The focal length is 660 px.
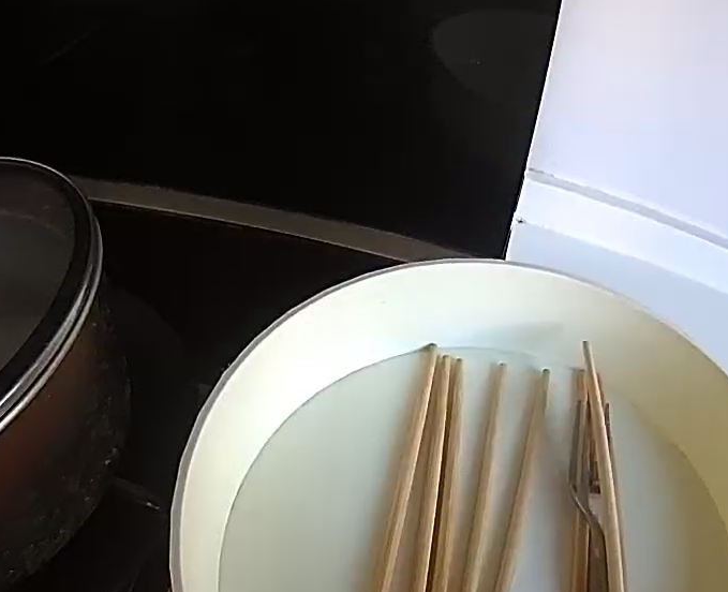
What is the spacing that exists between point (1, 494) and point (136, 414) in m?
0.102

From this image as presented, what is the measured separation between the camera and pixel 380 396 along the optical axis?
0.337m

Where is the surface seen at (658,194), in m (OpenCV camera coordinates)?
(0.217, -0.085, 0.454)

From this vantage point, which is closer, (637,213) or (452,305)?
(452,305)

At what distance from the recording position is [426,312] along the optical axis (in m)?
0.344

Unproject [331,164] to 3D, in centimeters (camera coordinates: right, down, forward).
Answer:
(-2.0, -8.7, 43.0)

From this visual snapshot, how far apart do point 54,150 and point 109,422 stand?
0.336 meters

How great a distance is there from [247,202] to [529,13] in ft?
0.792

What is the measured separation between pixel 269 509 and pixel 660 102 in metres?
0.364

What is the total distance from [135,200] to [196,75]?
0.407 feet

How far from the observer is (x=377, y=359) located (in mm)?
351

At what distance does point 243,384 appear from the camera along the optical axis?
0.917ft

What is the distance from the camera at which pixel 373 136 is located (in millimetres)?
407

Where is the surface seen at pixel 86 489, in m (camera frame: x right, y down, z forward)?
(-0.107, 0.071, 0.228)

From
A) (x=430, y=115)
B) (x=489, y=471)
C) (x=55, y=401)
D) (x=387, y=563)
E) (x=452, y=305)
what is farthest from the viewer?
(x=430, y=115)

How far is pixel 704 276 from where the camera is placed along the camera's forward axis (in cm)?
46.7

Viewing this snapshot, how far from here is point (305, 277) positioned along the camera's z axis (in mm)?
433

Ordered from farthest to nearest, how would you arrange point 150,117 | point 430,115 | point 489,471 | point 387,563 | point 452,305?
point 150,117 > point 430,115 > point 452,305 > point 489,471 > point 387,563

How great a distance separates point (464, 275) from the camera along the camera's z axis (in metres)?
0.334

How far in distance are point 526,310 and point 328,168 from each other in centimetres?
16.6

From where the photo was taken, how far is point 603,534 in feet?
0.934

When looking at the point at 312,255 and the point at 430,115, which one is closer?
the point at 430,115

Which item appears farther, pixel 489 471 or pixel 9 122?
pixel 9 122
